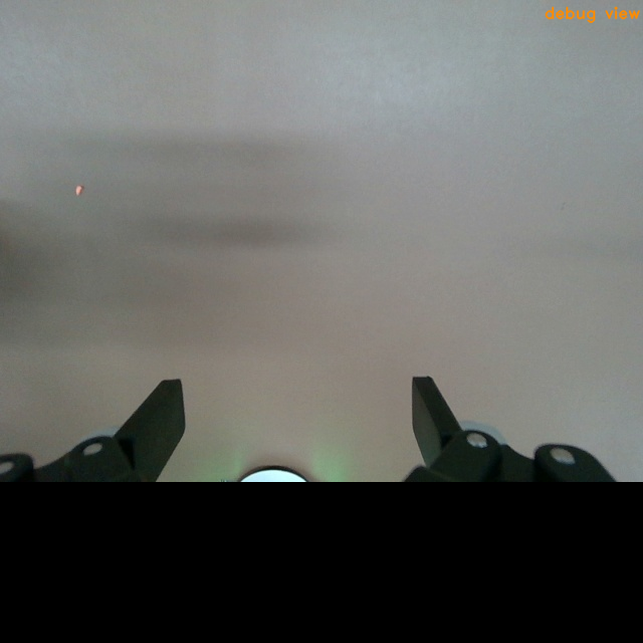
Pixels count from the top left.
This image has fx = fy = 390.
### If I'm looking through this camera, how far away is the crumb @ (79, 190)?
509 millimeters

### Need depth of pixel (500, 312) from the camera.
580 millimeters

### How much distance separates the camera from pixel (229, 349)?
594 millimeters

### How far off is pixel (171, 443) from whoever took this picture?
135 millimeters

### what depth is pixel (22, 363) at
596 millimeters

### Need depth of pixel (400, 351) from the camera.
599 millimeters

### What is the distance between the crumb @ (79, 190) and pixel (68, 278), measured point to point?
135 millimeters

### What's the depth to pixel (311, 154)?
499 millimeters

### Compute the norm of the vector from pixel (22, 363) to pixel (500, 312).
736 millimeters

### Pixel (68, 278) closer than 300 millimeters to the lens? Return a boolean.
False

